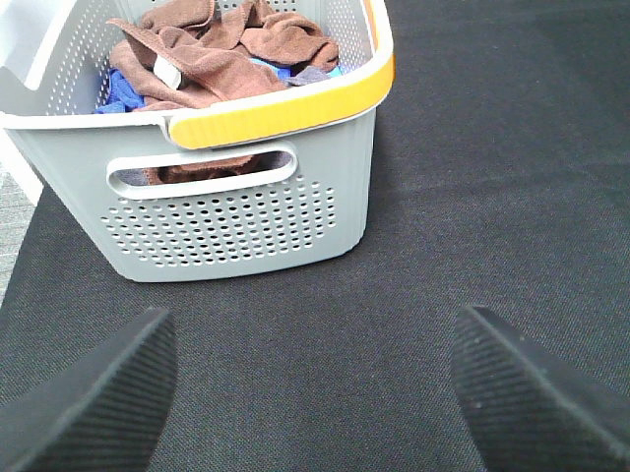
which closer to fingertip, the reddish-brown towel at 213,53 or the grey perforated basket at 237,220 Answer: The grey perforated basket
